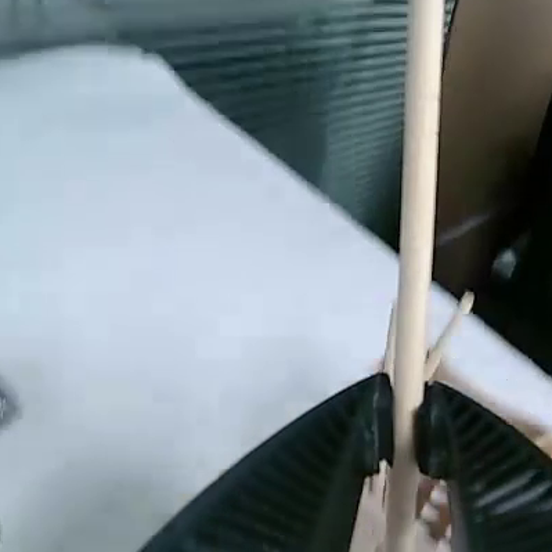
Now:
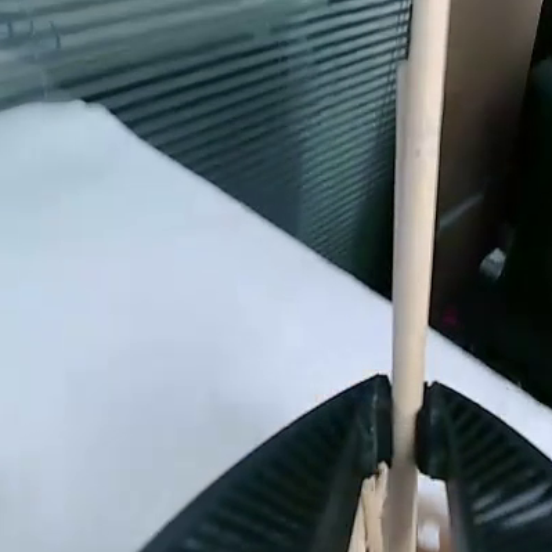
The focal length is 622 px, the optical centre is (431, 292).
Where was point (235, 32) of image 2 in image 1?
[283, 16]
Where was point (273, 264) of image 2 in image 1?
[304, 223]
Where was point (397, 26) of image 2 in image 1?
hidden
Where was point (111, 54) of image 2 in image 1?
[166, 17]
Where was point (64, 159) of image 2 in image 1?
[115, 102]
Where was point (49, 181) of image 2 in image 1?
[99, 119]
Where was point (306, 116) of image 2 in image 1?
[339, 106]
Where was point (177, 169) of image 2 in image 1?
[226, 127]
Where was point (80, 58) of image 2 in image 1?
[138, 15]
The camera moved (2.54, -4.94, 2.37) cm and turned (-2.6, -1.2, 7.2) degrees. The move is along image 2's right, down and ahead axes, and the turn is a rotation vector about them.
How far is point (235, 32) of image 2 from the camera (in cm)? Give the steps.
Match in image 1: (283, 16)
Lens distortion: small
With the camera's turn undone = (283, 16) rotated by (2.6, 1.2, -7.2) degrees = (258, 4)
Shift in y = 4 - 32 = -28 px
Pixels from centre = 4 - 292 = -288 px
Depth = (focal length × move down - pixels from centre × move ahead) / shift = (622 × (-4.94) - (-288) × 2.37) / (-28) = (-3072.68 - (-682.56)) / (-28) = -2390.12 / (-28) = 85.4 cm
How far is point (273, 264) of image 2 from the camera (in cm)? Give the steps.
Match in image 1: (304, 223)
Lens distortion: small
With the camera's turn undone = (304, 223) rotated by (2.6, 1.2, -7.2) degrees = (307, 210)
Shift in y = 210 - 264 = -54 px
Pixels from centre = 210 - 292 = -82 px
Depth = (focal length × move down - pixels from centre × move ahead) / shift = (622 × (-4.94) - (-82) × 2.37) / (-54) = (-3072.68 - (-194.34)) / (-54) = -2878.34 / (-54) = 53.3 cm
